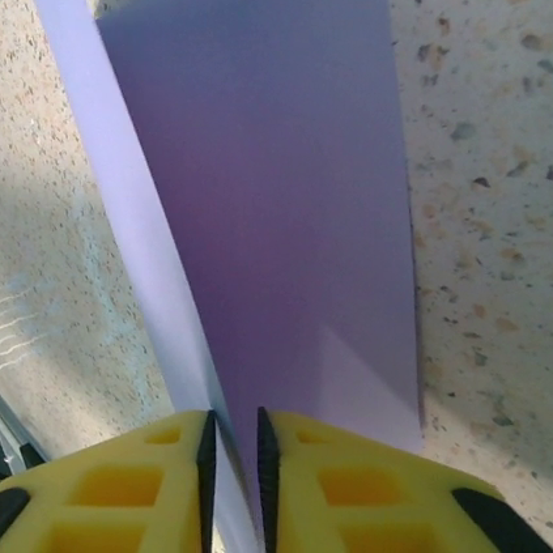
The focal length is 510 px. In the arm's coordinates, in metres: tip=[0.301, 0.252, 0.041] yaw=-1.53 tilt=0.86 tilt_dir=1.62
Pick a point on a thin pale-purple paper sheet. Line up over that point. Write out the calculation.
Thin pale-purple paper sheet: at (269, 255)
Going straight down, the gripper lands at: (312, 383)
Gap right in the image ≈ -0.014 m
Gap up in the image ≈ 0.025 m
Image right, in the arm's axes = (cos(yaw), sin(yaw)) = (cos(-1.53), sin(-1.53)) = (0.041, -0.999)
Image up, in the arm's axes = (-sin(yaw), cos(yaw)) = (0.999, 0.041)
Move = gap right · image right + gap up · image up = -0.014 · (0.041, -0.999) + 0.025 · (0.999, 0.041) = (0.024, 0.015) m
Goal = tip + move = (0.301, 0.252) + (0.024, 0.015) = (0.325, 0.267) m
Distance to move = √(0.024² + 0.015²) = 0.028 m
Lined up before moving (within 0.02 m)? 0.028 ≥ 0.02, so no
